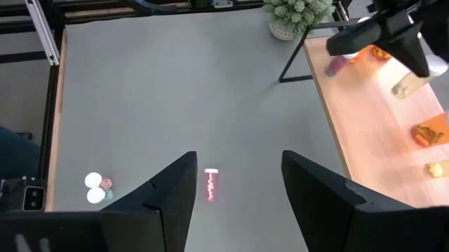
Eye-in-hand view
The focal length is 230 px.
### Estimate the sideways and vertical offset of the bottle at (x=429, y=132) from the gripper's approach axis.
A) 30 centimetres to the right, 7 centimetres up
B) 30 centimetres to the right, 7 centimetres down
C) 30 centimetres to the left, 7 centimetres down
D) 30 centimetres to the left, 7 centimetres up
B

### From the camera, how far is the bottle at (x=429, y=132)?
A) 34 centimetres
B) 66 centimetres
A

